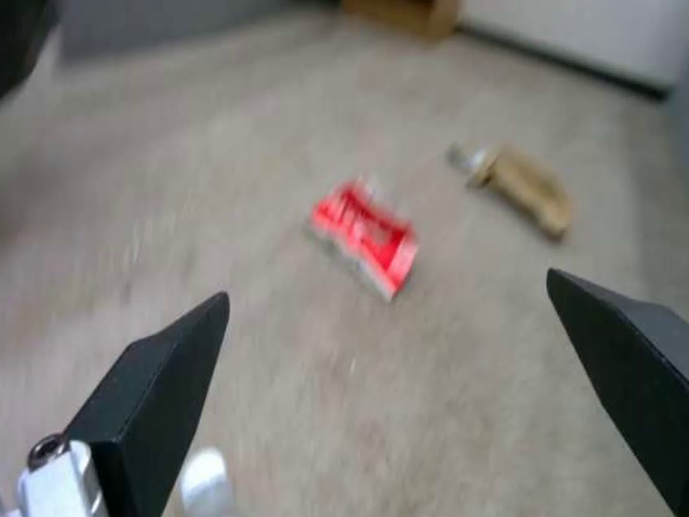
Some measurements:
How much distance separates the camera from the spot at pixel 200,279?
45.9 cm.
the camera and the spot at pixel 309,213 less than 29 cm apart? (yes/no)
No.
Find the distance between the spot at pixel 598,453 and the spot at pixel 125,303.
48.5 cm.
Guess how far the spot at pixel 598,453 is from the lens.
37.8 cm.
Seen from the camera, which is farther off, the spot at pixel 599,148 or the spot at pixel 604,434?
The spot at pixel 599,148.
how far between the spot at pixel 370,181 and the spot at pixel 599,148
69.6 cm.
